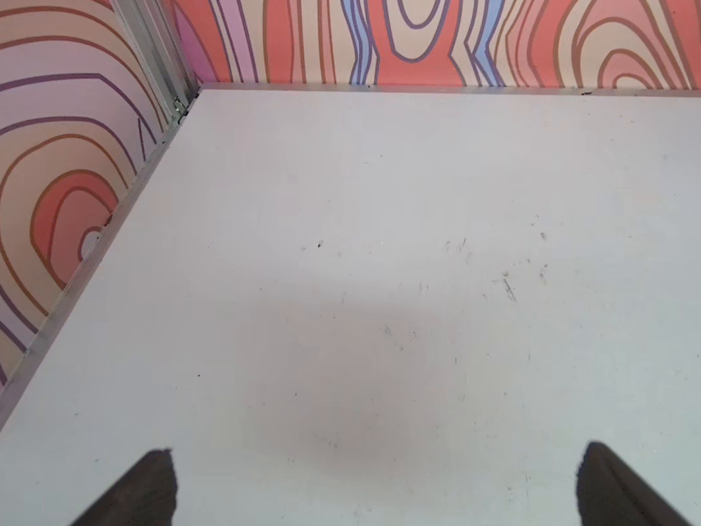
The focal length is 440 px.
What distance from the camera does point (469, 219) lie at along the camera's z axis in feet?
1.104

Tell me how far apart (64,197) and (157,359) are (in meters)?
0.182

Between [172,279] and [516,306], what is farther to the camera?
[172,279]

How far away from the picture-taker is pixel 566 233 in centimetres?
31.8

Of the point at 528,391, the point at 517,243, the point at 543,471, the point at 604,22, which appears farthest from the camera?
the point at 604,22

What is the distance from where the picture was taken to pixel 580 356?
0.268m

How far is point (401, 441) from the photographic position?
254mm

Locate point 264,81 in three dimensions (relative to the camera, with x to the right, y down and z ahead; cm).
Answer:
(-9.7, -19.5, 49.3)

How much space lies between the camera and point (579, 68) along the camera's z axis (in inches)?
16.55

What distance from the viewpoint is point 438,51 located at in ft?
1.417

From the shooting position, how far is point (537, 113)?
394 millimetres

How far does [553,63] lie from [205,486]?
0.445 m

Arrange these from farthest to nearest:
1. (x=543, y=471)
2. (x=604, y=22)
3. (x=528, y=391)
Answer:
(x=604, y=22) > (x=528, y=391) > (x=543, y=471)

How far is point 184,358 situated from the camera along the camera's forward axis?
0.976 ft

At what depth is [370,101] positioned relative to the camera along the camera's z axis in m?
0.430

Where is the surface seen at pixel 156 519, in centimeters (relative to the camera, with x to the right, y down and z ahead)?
(-3.9, 4.8, 9.5)

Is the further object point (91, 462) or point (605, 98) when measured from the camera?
point (605, 98)

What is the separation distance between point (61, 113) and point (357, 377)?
32.0 cm

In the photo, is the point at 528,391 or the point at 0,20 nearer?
the point at 528,391

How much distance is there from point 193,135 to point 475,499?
0.369 metres

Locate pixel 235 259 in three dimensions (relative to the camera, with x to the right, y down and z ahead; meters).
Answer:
(-0.086, -0.004, 0.339)

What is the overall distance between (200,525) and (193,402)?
6.3cm

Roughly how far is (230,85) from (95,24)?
0.458 ft
